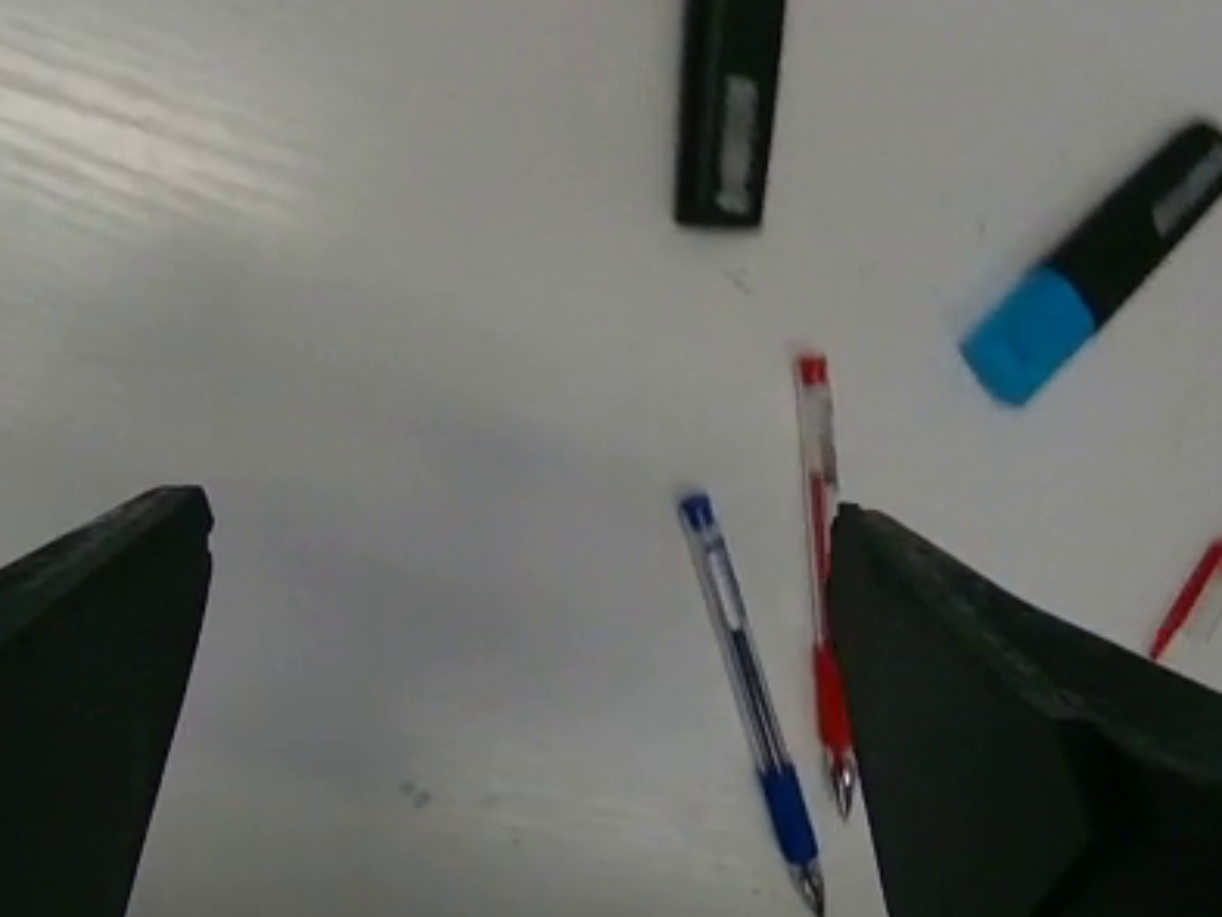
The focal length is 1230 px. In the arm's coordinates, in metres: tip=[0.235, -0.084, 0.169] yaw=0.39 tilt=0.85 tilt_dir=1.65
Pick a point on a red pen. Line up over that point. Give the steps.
Red pen: pixel (813, 371)
Going straight down, the gripper lands at: (327, 404)
Offset right in the image ≈ 0.132 m
Offset up in the image ≈ 0.006 m
Image right, in the arm's axes = (cos(yaw), sin(yaw)) = (cos(0.39), sin(0.39)) = (0.925, 0.380)
Image up, in the arm's axes = (-sin(yaw), cos(yaw)) = (-0.380, 0.925)
Move = offset right * image right + offset up * image up = 0.132 * (0.925, 0.380) + 0.006 * (-0.380, 0.925) = (0.120, 0.056) m
Target = tip + move = (0.235, -0.084) + (0.120, 0.056) = (0.355, -0.028) m
Length of the move = sqrt(0.120^2 + 0.056^2) = 0.132 m
Lined up to begin with (within 0.02 m)? 0.132 >= 0.02, so no
